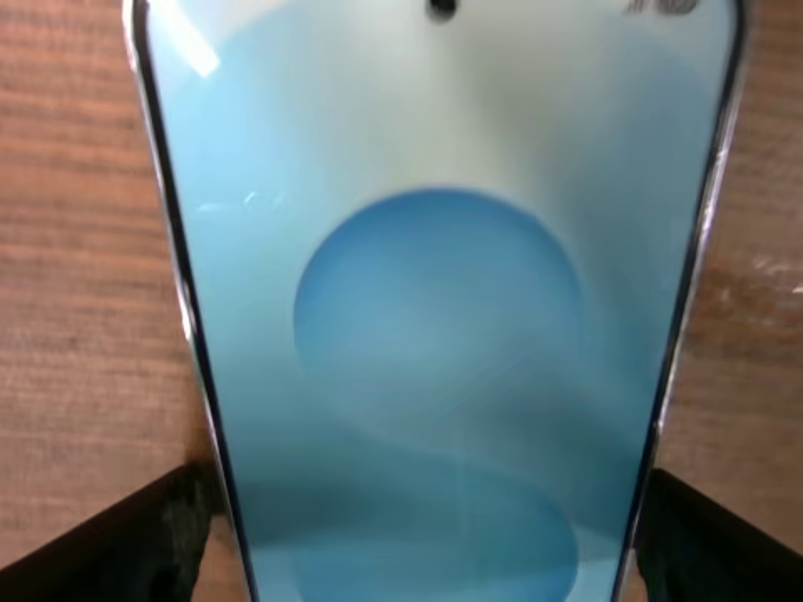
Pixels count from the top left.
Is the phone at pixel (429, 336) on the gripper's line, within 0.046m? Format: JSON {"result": true}
